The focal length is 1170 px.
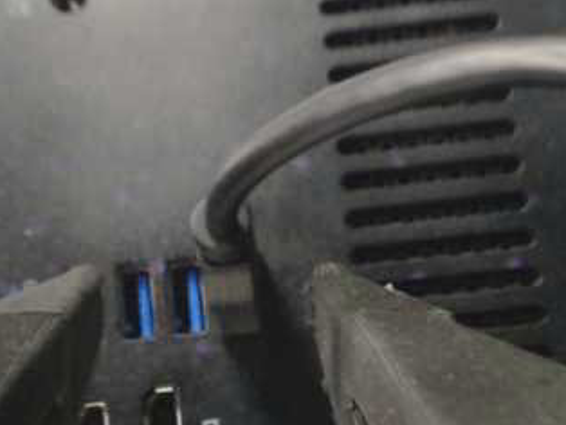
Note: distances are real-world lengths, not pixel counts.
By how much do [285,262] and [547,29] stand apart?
0.198 feet

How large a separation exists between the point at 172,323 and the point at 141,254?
1.3cm

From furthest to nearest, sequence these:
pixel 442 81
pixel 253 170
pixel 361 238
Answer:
pixel 361 238, pixel 253 170, pixel 442 81

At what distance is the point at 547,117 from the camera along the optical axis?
20.1 cm

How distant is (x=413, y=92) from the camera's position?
0.423 ft

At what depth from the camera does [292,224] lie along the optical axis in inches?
7.73

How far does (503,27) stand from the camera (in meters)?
0.205

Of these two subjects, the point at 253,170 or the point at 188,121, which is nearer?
the point at 253,170

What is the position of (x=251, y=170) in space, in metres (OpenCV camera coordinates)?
(-0.004, -0.005, 0.151)

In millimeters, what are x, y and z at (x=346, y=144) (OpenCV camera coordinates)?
(11, -12, 203)

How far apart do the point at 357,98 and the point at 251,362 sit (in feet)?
0.227

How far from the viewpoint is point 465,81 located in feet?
0.412

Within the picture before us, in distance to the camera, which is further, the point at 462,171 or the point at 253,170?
the point at 462,171

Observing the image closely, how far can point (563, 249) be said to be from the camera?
194 mm

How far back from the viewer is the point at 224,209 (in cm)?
16.4

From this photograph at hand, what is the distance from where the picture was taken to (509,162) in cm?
20.1

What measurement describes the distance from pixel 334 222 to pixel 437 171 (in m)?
0.020

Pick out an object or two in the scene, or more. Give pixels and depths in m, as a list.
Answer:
- plug (228, 299): 0.189 m
